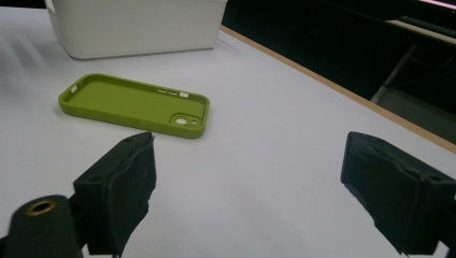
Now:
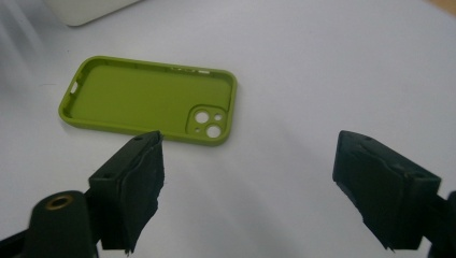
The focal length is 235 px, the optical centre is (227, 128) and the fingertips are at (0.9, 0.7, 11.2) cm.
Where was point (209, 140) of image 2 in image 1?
[188, 128]
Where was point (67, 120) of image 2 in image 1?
[65, 106]
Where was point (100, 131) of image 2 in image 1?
[92, 119]
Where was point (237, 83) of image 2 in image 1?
[209, 103]
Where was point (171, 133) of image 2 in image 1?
[156, 122]
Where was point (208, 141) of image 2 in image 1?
[187, 130]
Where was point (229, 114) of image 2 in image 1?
[204, 120]
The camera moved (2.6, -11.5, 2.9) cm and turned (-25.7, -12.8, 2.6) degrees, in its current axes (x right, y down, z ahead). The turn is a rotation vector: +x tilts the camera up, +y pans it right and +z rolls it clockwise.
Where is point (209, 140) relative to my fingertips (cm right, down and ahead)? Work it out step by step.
Same point in image 1: (188, 128)
Lens distortion: small
With the camera's turn undone = (188, 128) rotated by (25.7, 12.8, -2.6) degrees = (238, 16)
Disparity in y = 16 - 140 = -124 px
Pixels from centre = 16 - 128 = -112 px
Depth = (focal length × move down - pixels from centre × move ahead) / disparity = (235 × (-11.5) - (-112) × 2.9) / (-124) = (-2702.5 - (-324.8)) / (-124) = -2377.7 / (-124) = 19.2 cm
Right of the camera = (x - centre x) × depth / focal length = (209 - 227) × 19.2 / 235 = -1.5 cm
Down from the camera = (y - centre y) × depth / focal length = (140 - 128) × 19.2 / 235 = 1.0 cm
From the fingertips = (right, down, depth) - fingertips = (-1.5, 1.0, 19.2) - (0.9, 0.7, 11.2) = (-2.4, 0.3, 8.0) cm
Between the fingers? no
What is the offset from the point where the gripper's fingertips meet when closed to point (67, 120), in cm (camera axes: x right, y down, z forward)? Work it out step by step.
Same point in image 1: (65, 106)
Lens distortion: small
With the camera's turn undone = (65, 106) rotated by (25.7, 12.8, -2.6) degrees = (114, 4)
Disparity in y = 4 - 120 = -116 px
Pixels from centre = 4 - 128 = -124 px
Depth = (focal length × move down - pixels from centre × move ahead) / disparity = (235 × (-11.5) - (-124) × 2.9) / (-116) = (-2702.5 - (-359.6)) / (-116) = -2342.9 / (-116) = 20.2 cm
Right of the camera = (x - centre x) × depth / focal length = (67 - 227) × 20.2 / 235 = -13.8 cm
Down from the camera = (y - centre y) × depth / focal length = (120 - 128) × 20.2 / 235 = -0.7 cm
From the fingertips = (right, down, depth) - fingertips = (-13.8, -0.7, 20.2) - (0.9, 0.7, 11.2) = (-14.7, -1.4, 9.0) cm
Between the fingers? no
